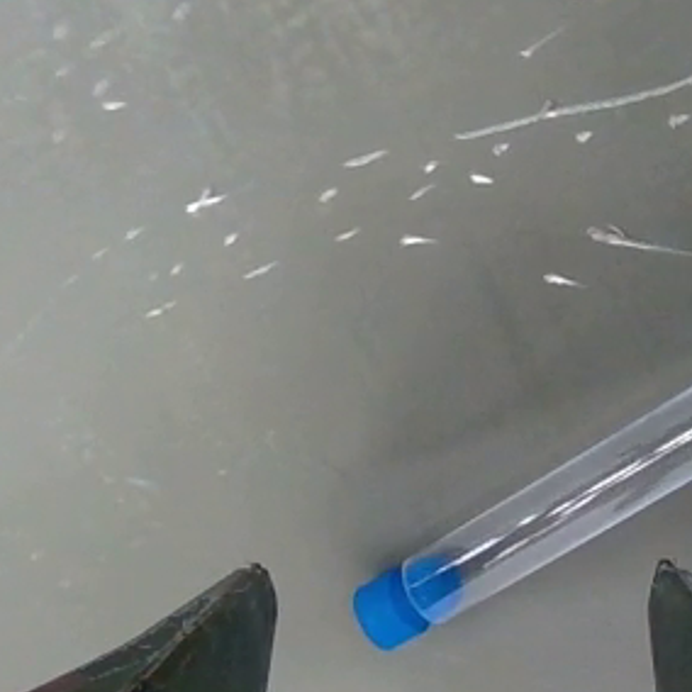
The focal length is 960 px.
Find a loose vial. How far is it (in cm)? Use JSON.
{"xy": [595, 488], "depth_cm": 16.1}
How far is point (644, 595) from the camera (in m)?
0.17
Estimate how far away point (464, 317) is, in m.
0.15
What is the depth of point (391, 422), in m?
0.16
